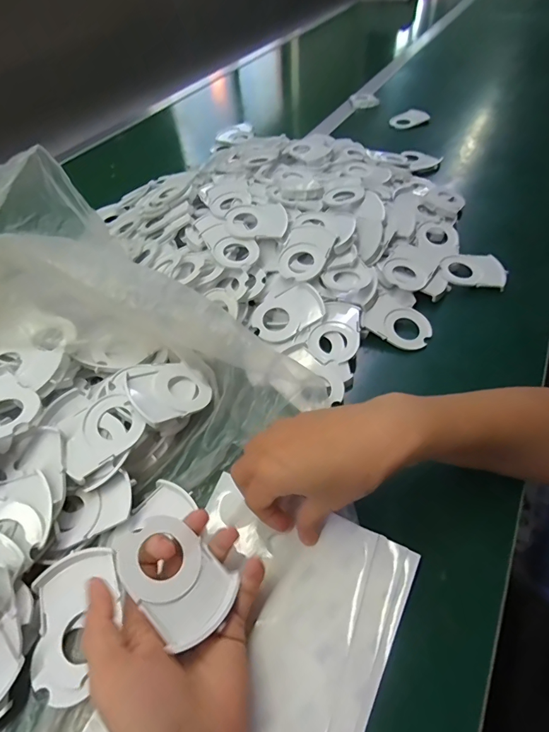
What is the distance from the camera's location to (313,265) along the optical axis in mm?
439

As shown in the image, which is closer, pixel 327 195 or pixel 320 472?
pixel 320 472

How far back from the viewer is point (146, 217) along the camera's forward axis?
518mm

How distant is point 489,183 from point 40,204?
63.8 cm

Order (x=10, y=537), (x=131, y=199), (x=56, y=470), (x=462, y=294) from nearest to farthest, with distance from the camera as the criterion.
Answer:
(x=10, y=537), (x=56, y=470), (x=462, y=294), (x=131, y=199)

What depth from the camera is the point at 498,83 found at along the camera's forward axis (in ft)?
3.769

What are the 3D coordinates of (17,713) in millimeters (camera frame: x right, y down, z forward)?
(-165, 223, 250)

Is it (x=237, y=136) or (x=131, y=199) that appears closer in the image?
(x=131, y=199)

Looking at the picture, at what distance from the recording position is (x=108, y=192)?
199.2cm

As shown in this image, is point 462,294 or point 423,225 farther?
point 423,225

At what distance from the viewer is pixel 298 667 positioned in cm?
25.4

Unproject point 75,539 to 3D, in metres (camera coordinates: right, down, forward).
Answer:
(-0.155, 0.135, 0.302)

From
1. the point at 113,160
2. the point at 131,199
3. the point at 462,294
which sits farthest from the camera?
the point at 113,160

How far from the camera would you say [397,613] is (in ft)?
0.877

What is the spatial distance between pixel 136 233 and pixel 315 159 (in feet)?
0.999

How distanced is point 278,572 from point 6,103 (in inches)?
103.11

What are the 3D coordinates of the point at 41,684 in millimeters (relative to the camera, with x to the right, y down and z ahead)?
(-150, 206, 251)

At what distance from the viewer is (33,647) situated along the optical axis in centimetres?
26.2

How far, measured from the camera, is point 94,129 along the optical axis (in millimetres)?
2375

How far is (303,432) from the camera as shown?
0.846ft

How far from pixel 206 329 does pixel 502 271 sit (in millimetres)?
366

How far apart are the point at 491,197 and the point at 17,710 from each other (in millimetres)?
805

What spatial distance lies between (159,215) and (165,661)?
481 millimetres
